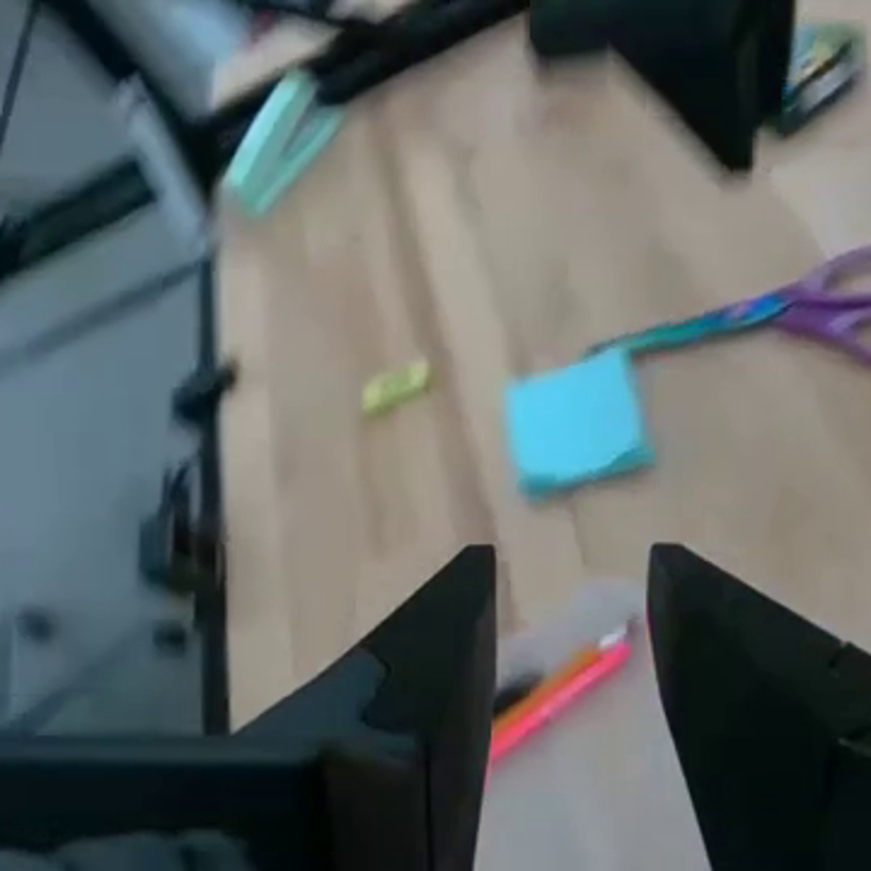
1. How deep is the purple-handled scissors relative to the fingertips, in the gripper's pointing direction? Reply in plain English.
To be level with the purple-handled scissors, the gripper must still advance 0.335 m.
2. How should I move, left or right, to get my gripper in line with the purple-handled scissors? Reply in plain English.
In the photo, the purple-handled scissors is found to the right of the gripper.
